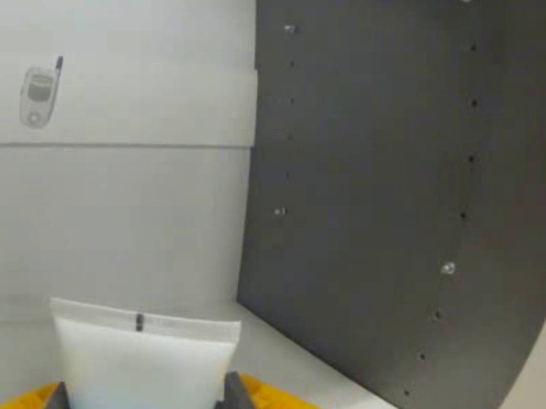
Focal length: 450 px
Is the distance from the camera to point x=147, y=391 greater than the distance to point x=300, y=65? No.
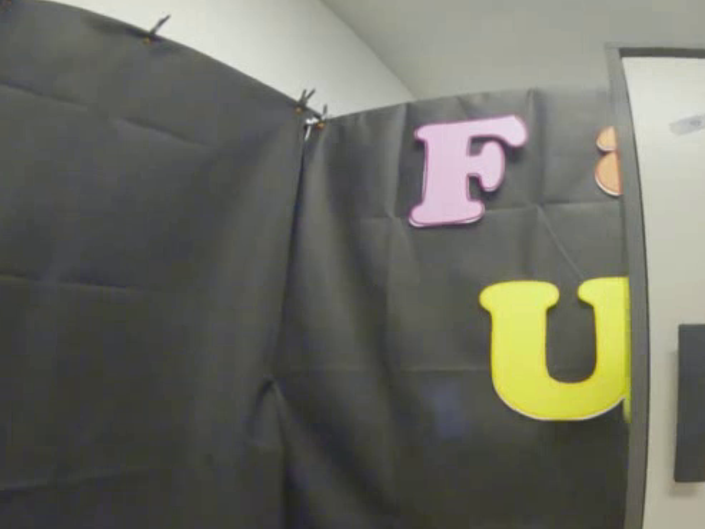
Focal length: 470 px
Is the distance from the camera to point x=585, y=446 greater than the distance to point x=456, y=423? No.
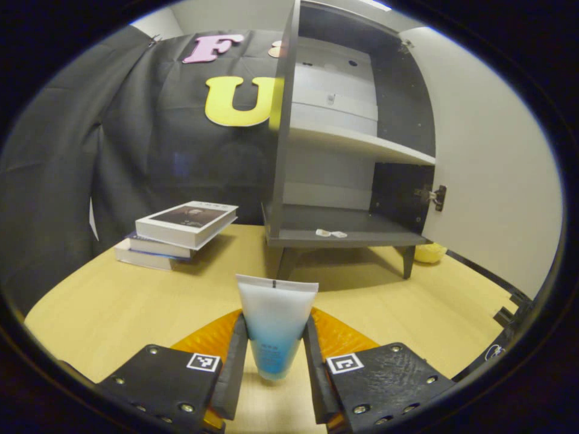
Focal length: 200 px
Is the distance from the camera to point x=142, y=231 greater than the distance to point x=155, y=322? Yes.
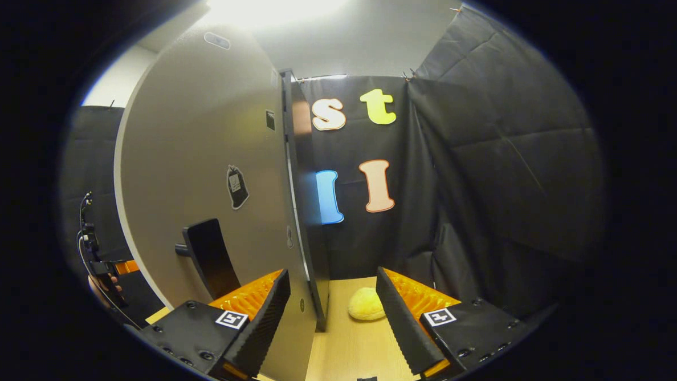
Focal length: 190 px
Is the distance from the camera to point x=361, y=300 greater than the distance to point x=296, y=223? Yes.
